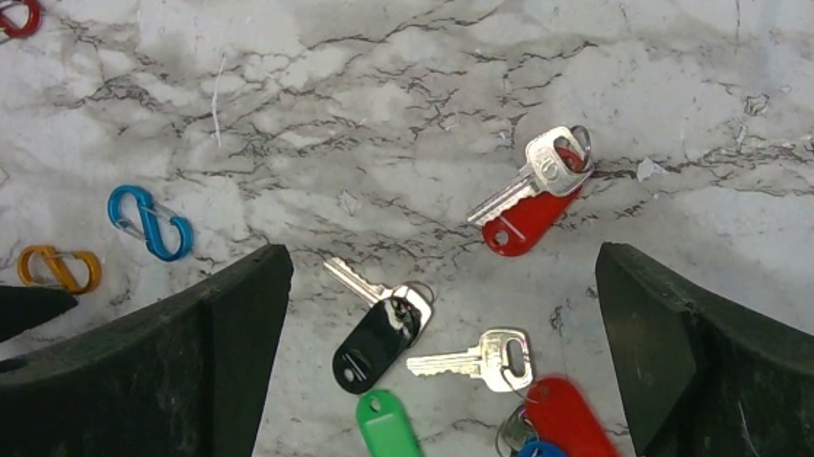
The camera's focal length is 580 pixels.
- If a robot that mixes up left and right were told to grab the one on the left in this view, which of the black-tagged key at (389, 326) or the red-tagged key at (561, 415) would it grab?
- The red-tagged key
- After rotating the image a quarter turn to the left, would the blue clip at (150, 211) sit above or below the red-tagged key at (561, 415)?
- Below
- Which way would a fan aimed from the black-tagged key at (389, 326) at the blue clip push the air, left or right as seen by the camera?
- Left
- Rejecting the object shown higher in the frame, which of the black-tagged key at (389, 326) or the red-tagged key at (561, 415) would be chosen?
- The red-tagged key
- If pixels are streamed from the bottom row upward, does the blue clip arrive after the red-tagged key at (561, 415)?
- Yes
